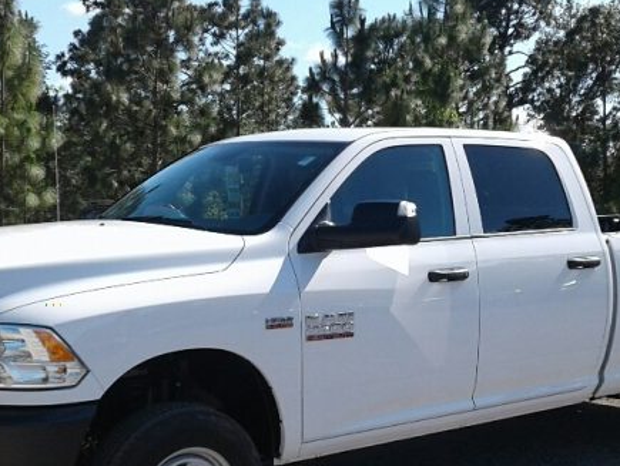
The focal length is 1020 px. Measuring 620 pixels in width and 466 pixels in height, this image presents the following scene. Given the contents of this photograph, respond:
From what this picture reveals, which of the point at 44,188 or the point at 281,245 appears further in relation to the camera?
the point at 44,188

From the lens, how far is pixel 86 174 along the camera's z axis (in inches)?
1764

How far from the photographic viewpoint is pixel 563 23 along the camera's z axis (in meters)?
64.4

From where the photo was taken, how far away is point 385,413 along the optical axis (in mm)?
4822

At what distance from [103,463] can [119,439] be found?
107mm

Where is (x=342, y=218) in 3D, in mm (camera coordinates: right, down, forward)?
(157, -68, 4853)

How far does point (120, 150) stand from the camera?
143 feet

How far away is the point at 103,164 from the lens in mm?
43906

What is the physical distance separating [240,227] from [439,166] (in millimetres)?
1228

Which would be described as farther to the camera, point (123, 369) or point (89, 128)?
point (89, 128)

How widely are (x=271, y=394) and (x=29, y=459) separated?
3.64ft

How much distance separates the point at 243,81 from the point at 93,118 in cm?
720

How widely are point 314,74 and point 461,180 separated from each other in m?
36.8

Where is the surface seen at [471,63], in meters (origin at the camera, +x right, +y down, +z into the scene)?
(6.63, -6.98, 41.74)

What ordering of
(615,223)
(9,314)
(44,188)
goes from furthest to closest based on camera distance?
(44,188)
(615,223)
(9,314)

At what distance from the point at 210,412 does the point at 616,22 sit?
188 feet

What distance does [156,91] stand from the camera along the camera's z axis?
4370 cm

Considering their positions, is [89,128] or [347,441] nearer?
[347,441]

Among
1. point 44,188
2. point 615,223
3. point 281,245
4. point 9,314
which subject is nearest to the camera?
point 9,314

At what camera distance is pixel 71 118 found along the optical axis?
154 ft

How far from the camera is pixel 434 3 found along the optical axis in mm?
41492

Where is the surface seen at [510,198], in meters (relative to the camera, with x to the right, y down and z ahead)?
(1.11, -0.19, 5.58)

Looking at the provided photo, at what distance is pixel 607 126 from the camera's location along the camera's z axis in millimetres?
56419
